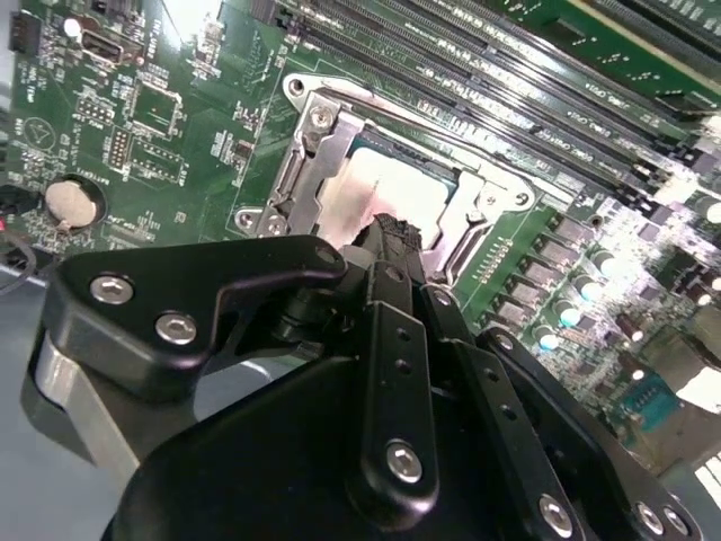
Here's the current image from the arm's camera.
Distance from camera: which is greater, the cpu cover @ (318, 145) or the surface at (580, 463)? Use a full sentence. Between the cpu cover @ (318, 145) and the surface at (580, 463), the more distant from the lens is the cpu cover @ (318, 145).
Distance of the surface at (417, 219) from camera < 40 cm? Answer yes or no. yes
What distance separates the surface at (460, 170) from the camera? A rough figure will do. Use a full sentence. The surface at (460, 170) appears at a camera distance of 16 cm.
closer to camera: the surface at (198, 35) or the surface at (134, 287)? Use a full sentence. Between the surface at (134, 287) and the surface at (198, 35), the nearer to the camera turns out to be the surface at (134, 287).
For this image, determine the depth of the surface at (285, 40). A rough figure will do. Use a full sentence. The range from the camera to the surface at (285, 40) is 15 cm.
Compute the norm of the vector from the surface at (460, 170) to the cpu cover @ (318, 145). A rough figure will do. Use a full sentence. distance from the surface at (460, 170) to the cpu cover @ (318, 145) is roughly 5 cm
The surface at (198, 35) and the surface at (580, 463): distance? A rough figure will do. Use a full sentence. A straight line from the surface at (198, 35) to the surface at (580, 463) would be 17 cm long.
Check whether the distance from the camera to the surface at (493, 344) exceeds 7 cm. Answer yes or no. yes
